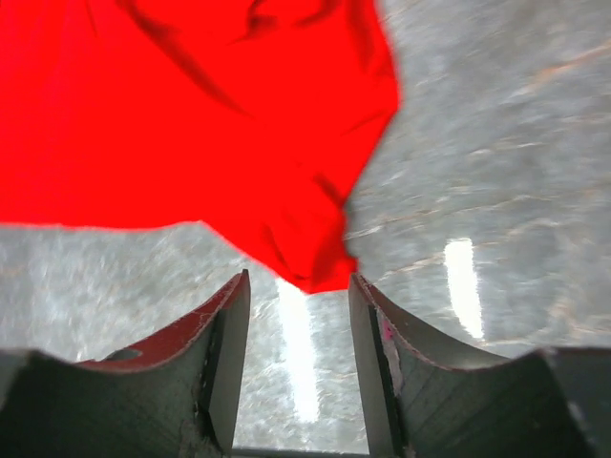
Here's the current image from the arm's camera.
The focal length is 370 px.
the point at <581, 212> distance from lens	25.4 centimetres
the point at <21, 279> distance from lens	40.4 centimetres
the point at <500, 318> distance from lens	26.9 centimetres
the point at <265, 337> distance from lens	32.2 centimetres
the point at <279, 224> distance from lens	31.3 centimetres
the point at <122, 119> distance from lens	34.6 centimetres
